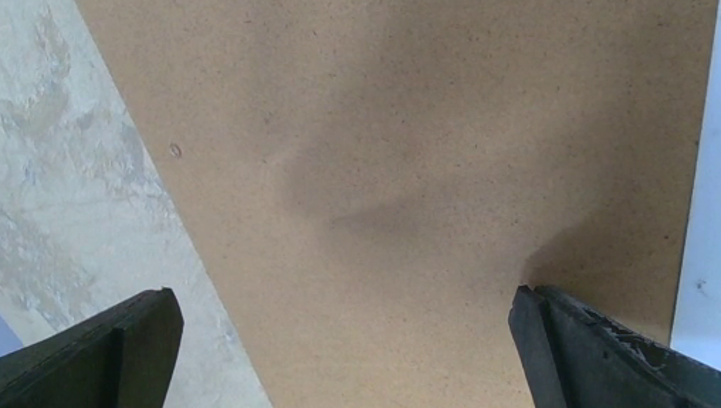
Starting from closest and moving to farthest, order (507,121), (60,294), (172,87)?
(507,121)
(172,87)
(60,294)

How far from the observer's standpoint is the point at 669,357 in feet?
0.308

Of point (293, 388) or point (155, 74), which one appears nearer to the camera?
point (155, 74)

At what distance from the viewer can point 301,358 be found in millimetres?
214

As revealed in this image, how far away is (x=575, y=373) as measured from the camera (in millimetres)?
116

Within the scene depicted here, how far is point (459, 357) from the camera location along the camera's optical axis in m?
0.174

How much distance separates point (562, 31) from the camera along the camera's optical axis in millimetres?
115

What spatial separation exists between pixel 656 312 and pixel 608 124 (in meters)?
0.046

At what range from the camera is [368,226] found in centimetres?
16.7

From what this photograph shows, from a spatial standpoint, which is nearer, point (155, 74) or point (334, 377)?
point (155, 74)

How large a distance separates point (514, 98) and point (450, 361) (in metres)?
0.085

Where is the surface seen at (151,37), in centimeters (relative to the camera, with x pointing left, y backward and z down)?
(5.8, -17.1, -4.6)

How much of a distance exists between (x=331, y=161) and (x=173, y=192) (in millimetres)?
67

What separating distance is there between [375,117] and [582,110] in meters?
0.049

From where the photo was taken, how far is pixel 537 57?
12.0 cm

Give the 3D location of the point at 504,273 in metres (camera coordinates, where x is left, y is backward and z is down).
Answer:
(-0.036, -0.151, 0.017)

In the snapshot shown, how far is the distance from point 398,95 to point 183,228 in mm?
110

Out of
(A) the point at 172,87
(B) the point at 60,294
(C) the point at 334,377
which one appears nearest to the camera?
(A) the point at 172,87

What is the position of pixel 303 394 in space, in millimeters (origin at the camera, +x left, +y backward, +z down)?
(21, -224, 69)

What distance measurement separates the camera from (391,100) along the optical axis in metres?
0.143

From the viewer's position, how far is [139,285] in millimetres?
253

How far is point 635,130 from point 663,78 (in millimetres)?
11

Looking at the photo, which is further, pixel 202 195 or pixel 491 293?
pixel 202 195
